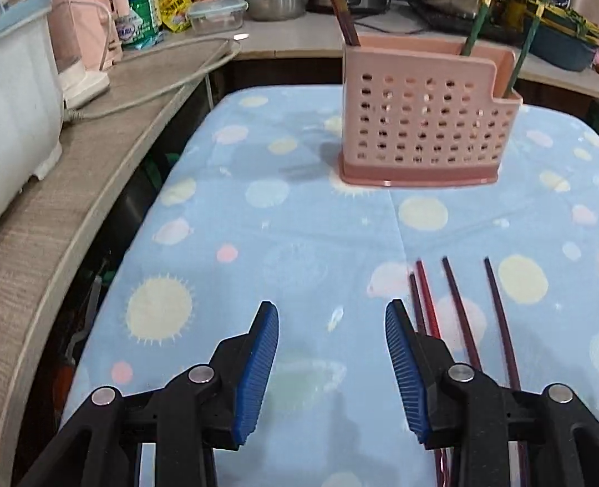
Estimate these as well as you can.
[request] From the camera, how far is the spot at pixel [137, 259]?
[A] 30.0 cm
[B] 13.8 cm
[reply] A
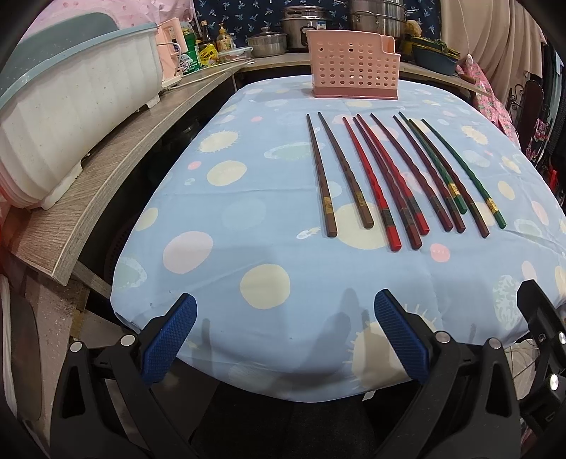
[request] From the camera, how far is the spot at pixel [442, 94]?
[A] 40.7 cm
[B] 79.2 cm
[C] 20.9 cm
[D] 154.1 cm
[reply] A
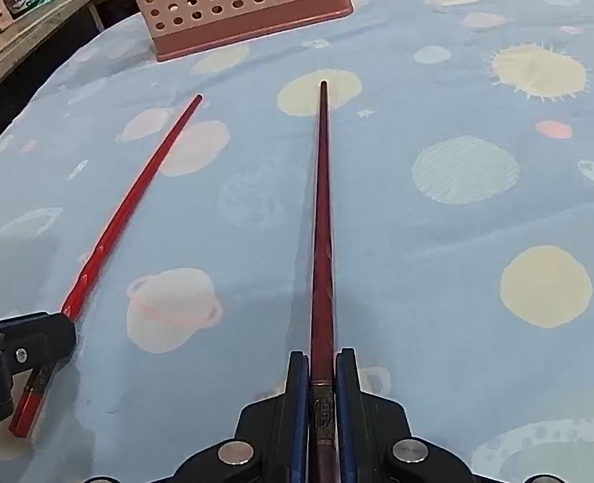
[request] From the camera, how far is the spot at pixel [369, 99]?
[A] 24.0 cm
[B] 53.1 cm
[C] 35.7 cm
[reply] A
